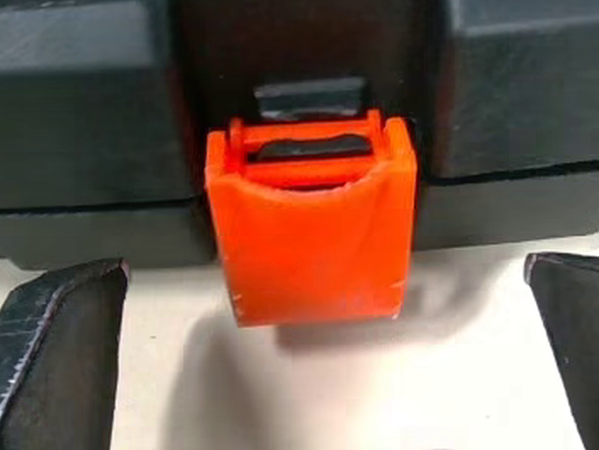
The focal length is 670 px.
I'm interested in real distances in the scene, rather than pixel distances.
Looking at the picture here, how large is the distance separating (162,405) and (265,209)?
50 millimetres

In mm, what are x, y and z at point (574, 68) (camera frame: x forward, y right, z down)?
(93, 37, -21)

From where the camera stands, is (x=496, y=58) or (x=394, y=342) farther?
(x=394, y=342)

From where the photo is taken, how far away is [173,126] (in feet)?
0.308

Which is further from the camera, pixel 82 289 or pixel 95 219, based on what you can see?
pixel 95 219

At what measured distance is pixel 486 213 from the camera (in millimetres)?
118

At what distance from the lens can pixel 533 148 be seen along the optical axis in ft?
0.339

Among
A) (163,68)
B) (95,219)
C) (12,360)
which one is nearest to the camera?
(12,360)

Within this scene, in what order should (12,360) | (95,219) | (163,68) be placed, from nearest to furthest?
(12,360)
(163,68)
(95,219)

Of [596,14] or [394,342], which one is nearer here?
[596,14]

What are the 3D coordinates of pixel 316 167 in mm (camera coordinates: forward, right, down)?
(97, 2, -8)

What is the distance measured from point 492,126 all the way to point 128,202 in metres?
0.056

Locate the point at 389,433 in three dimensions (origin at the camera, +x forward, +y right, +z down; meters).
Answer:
(0.119, 0.016, 0.038)

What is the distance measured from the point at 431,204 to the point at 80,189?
0.185 feet

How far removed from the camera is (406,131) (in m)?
0.099

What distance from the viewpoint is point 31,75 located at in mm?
88

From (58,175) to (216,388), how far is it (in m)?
0.049

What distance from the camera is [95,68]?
87 mm

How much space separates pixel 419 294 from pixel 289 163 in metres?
0.049

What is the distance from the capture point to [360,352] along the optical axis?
0.418ft

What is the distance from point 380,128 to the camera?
102 mm

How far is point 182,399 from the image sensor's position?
4.85 inches

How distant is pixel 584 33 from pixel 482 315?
5.9 cm
